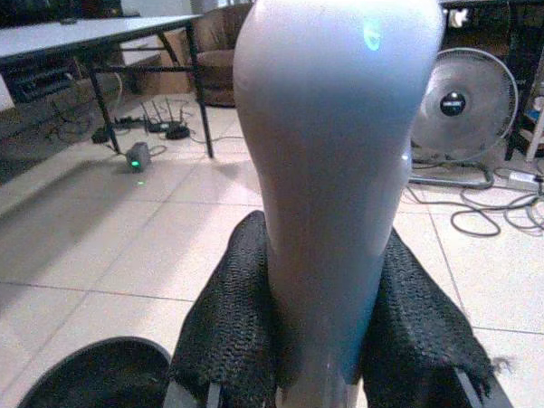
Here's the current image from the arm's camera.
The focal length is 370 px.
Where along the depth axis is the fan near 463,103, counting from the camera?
1.282 metres
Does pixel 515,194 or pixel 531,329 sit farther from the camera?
pixel 515,194
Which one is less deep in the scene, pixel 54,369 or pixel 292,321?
pixel 292,321
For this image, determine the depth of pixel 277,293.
0.062 metres
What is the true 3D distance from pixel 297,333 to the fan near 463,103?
1.442 metres
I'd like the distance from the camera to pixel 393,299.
0.062 metres
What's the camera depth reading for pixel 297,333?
0.063 metres
